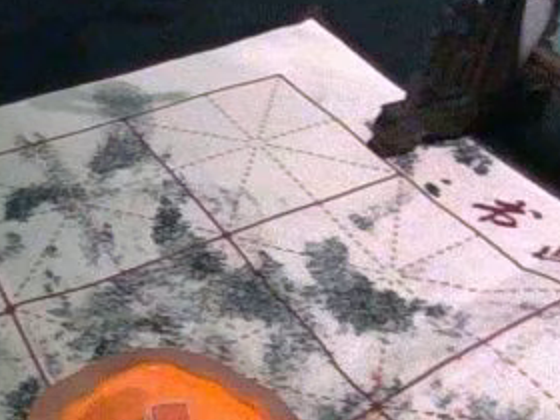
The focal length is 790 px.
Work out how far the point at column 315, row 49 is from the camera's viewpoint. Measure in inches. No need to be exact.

19 in

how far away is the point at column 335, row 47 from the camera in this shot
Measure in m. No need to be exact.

0.47 m

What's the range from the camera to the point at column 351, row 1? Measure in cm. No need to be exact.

52 cm

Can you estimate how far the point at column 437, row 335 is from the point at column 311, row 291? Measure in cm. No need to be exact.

5 cm

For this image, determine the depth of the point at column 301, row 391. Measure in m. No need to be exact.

0.29 m

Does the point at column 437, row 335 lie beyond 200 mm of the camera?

yes

